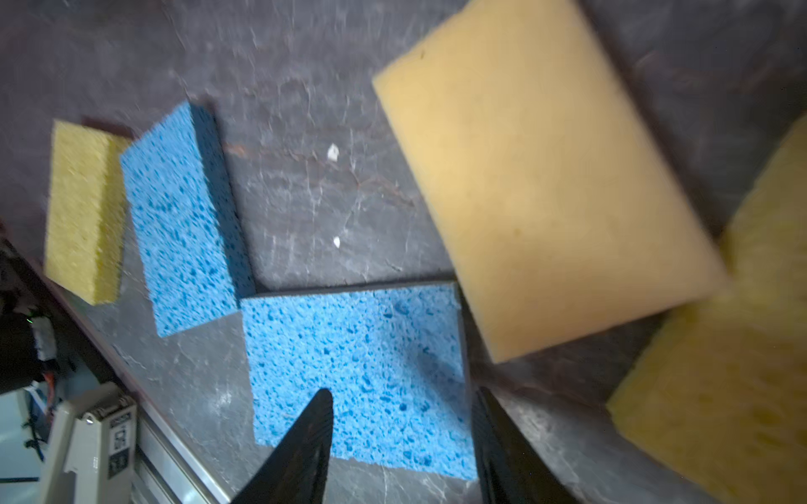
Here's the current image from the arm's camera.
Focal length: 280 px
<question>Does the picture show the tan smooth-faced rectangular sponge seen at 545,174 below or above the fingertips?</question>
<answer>above</answer>
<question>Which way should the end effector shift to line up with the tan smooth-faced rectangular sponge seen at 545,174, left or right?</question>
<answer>right</answer>
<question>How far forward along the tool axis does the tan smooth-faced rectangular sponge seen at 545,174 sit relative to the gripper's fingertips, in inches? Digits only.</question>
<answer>1.2</answer>
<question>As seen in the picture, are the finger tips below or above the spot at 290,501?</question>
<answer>above</answer>
